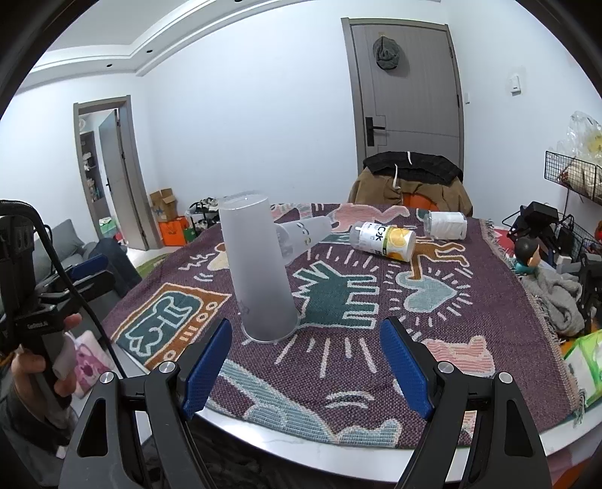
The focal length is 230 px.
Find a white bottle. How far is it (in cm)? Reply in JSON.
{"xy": [391, 242], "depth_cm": 41.4}
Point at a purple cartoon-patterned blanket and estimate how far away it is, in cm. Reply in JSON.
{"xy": [324, 384], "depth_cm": 23.0}
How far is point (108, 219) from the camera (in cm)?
268.0
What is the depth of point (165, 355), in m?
0.272
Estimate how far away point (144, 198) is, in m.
2.303
